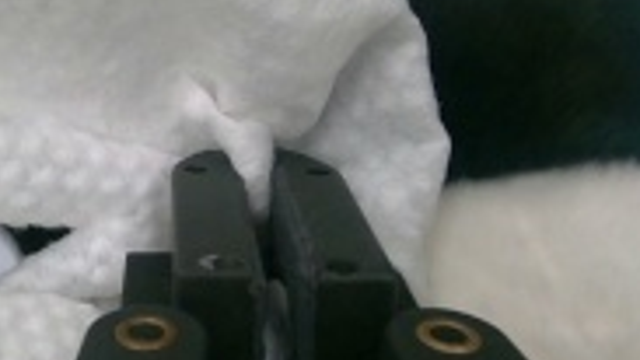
Could you estimate how far the spot at (57, 127) is from the camera?
[a] 13 cm
[b] 8 cm
-> a
Which is farther away in this picture, the spot at (106, 117) or the spot at (438, 354)?
[a] the spot at (106, 117)
[b] the spot at (438, 354)
-> a
The spot at (295, 302) to the spot at (330, 54), how far?
[a] 7 cm
[b] 4 cm
-> b
Tell me how far into the scene the spot at (396, 54) sits, measured from the camera.
[a] 13 cm
[b] 23 cm
-> a
I need to know: is the spot at (264, 117) nearer the camera than the spot at (295, 302) is?
[a] Yes
[b] No
-> b
In this picture, how far from the camera is the spot at (330, 54)?
[a] 6 cm
[b] 12 cm
-> b
